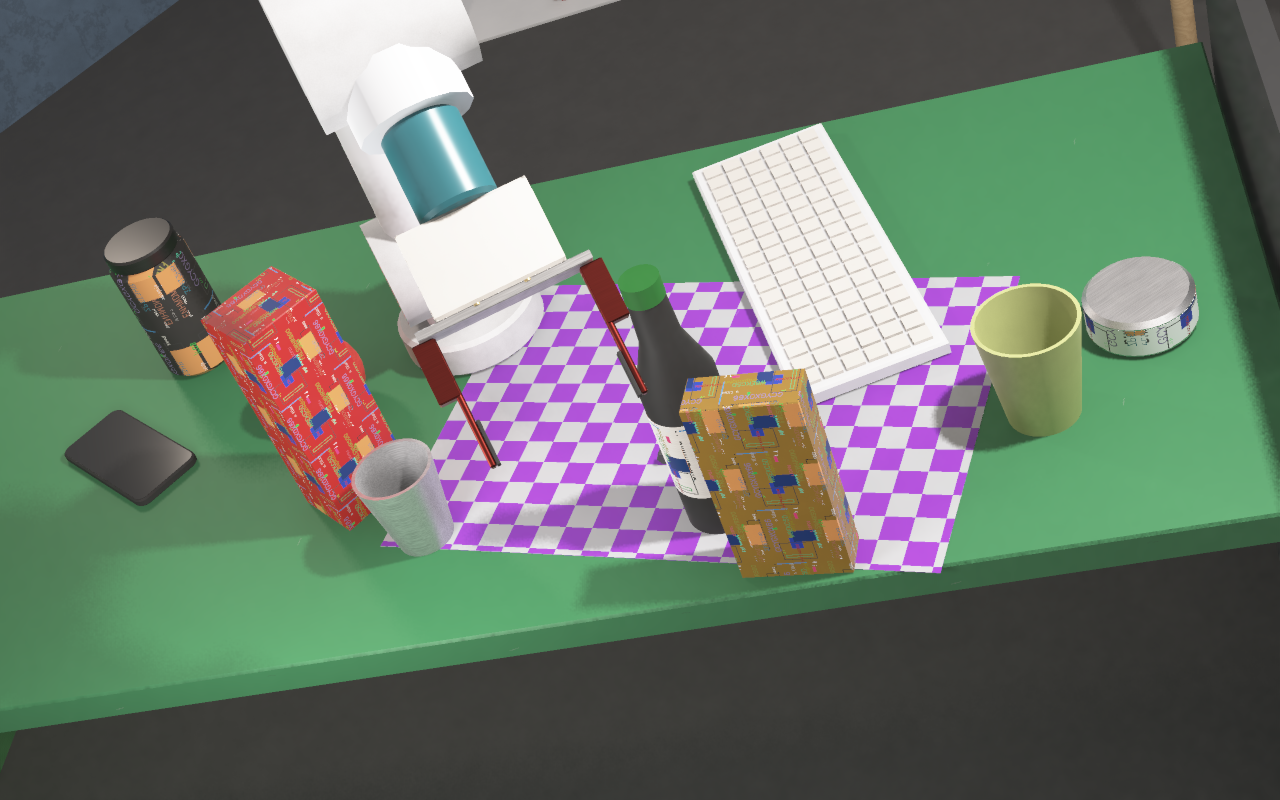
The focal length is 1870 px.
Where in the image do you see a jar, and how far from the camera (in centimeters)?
(165, 293), 171.0 centimeters

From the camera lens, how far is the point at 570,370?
161.6cm

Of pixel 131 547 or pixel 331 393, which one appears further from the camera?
pixel 131 547

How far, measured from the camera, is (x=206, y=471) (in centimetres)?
166.5

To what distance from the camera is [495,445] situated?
1572 millimetres

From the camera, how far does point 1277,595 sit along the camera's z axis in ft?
6.483

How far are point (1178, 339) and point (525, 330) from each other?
22.15 inches

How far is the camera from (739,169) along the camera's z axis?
5.682ft

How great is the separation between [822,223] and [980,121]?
194 millimetres

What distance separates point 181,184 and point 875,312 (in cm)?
208.2

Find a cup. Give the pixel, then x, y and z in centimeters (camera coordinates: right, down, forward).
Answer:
(411, 508), at (-17.8, 8.5, 145.5)

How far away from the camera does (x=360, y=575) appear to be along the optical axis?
150.4cm

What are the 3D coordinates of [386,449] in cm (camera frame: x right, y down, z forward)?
(-20.3, 4.0, 149.2)

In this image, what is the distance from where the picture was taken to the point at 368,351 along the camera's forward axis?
67.94 inches

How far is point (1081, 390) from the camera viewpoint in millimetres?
1386

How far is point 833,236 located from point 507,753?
814 mm

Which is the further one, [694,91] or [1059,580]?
[694,91]

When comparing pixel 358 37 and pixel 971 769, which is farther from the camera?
pixel 971 769

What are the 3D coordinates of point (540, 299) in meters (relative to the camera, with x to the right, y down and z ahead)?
(-0.090, -0.091, 1.682)
